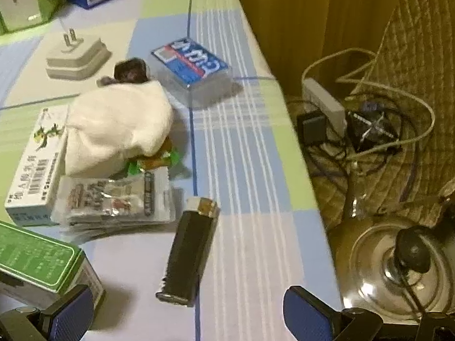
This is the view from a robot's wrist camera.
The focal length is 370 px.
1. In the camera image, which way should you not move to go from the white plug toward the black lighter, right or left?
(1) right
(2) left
2
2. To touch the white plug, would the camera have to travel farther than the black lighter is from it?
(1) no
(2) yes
2
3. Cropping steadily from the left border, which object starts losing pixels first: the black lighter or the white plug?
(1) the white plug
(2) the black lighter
1
